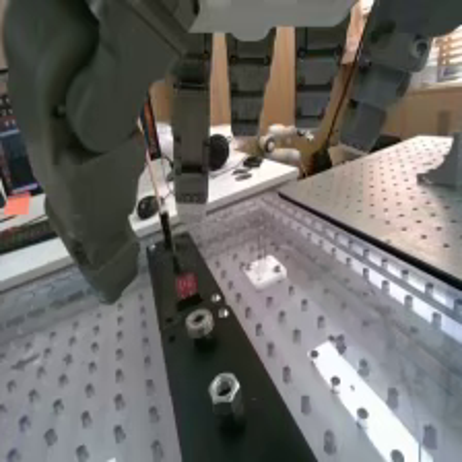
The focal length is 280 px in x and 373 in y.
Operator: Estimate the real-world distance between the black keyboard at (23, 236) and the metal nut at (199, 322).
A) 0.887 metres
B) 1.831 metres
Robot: A
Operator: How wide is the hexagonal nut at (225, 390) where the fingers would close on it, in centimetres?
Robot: 1.9 centimetres.
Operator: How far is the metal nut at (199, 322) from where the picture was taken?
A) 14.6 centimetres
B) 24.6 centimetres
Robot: B
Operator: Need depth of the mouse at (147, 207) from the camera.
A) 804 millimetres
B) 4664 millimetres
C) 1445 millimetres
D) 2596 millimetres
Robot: A
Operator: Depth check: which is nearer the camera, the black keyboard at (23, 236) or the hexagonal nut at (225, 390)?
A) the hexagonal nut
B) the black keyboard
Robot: A
